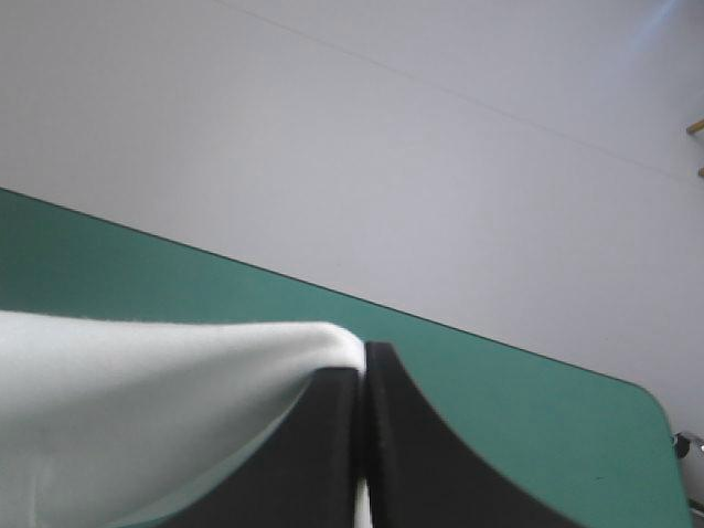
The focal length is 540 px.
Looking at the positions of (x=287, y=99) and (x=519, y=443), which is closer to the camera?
(x=519, y=443)

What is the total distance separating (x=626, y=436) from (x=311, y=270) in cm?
31.9

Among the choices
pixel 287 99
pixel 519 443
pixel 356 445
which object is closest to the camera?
pixel 356 445

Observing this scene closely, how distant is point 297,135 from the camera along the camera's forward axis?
1.902ft

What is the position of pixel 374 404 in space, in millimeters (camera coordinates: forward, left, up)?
(92, -4, -23)

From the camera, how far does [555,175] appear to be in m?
0.70

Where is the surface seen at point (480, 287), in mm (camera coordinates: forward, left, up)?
(549, -129, -24)

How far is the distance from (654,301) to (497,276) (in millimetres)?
209

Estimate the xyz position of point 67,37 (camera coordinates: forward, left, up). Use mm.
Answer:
(542, 285, 228)

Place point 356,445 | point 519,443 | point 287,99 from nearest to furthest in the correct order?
point 356,445, point 519,443, point 287,99

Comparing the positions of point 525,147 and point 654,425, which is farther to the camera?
point 525,147

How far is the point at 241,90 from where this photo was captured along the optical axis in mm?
587

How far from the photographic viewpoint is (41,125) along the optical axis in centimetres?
47.4

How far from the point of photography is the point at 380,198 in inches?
22.51

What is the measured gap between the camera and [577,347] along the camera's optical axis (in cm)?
54.9

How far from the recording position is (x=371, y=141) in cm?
61.6

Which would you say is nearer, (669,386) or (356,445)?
(356,445)

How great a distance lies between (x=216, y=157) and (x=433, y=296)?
0.812ft

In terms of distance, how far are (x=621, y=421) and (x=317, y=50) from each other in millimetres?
531

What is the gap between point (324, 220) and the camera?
0.53 meters

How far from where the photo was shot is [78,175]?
1.506 feet

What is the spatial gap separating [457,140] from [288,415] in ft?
2.06

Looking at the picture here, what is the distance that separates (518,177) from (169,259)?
435 mm
